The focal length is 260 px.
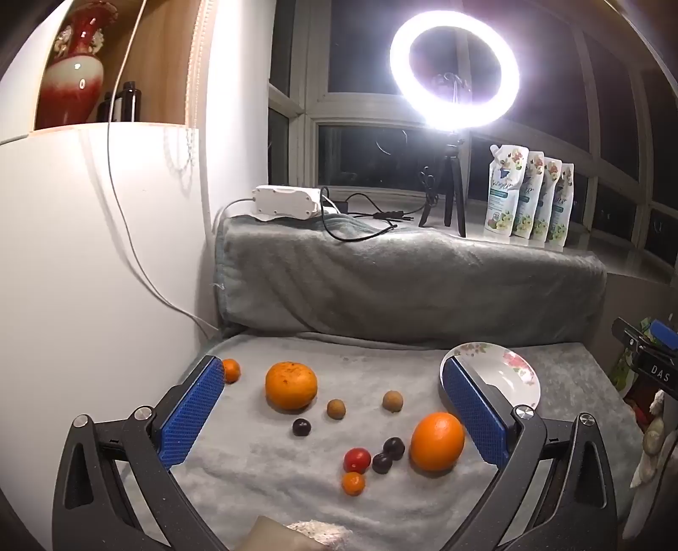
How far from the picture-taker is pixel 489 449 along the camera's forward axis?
0.198ft

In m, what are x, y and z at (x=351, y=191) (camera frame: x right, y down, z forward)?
(0.079, -0.405, 1.121)

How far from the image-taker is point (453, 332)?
1.398 feet

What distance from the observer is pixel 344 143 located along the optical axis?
3.456 ft

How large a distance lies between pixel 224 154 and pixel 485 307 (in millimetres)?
566

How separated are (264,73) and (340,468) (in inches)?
32.89

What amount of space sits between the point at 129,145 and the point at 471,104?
56.9 cm

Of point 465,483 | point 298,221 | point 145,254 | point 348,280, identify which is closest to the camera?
point 465,483

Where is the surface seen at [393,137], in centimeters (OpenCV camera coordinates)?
(26.7, -63.9, 100.7)

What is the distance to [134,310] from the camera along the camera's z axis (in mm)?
265

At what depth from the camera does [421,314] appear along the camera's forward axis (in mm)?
418

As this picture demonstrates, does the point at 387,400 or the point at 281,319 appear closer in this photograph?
the point at 387,400

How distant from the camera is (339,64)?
0.842 m

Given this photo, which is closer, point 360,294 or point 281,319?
point 360,294

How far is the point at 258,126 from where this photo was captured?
22.00 inches

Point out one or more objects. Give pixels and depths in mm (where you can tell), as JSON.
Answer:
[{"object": "glaring ring light", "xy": [454, 70]}, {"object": "tiny kumquat", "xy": [353, 483], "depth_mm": 211}, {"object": "grey fleece blanket", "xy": [263, 479], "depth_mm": 221}, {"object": "large mandarin", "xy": [291, 385], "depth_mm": 313}, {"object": "red tomato", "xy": [357, 460], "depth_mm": 236}, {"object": "smooth orange", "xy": [437, 442], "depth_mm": 223}]

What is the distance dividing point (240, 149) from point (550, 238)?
806 mm

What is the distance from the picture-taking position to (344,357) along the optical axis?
1.402 feet
